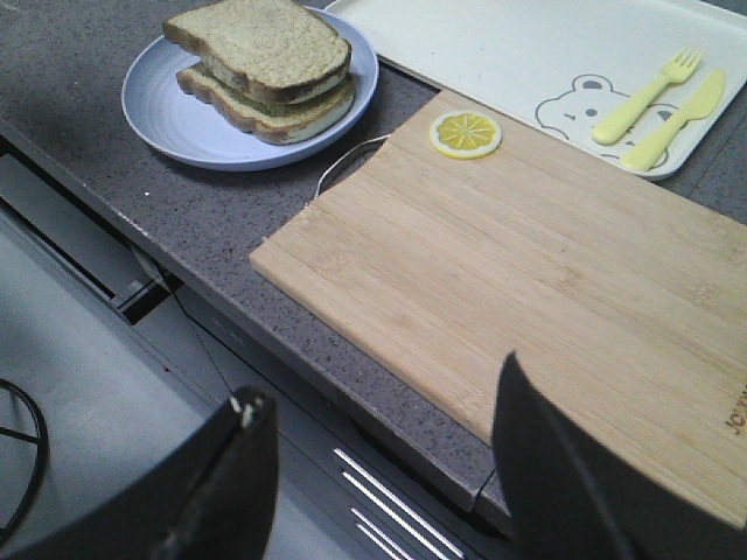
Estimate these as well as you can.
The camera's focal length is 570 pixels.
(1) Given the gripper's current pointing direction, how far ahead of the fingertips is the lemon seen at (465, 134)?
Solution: Still 37.7 centimetres.
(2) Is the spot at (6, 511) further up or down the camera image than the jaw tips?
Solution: The spot at (6, 511) is further down in the camera image.
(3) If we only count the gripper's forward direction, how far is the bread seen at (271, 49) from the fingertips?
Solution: Approximately 41.3 centimetres.
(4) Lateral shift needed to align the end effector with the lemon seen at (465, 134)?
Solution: Probably 7.1 centimetres right.
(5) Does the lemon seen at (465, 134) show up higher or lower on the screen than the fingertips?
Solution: The lemon seen at (465, 134) is higher in the image.
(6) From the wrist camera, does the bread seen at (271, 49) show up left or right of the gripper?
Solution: Looks like left.
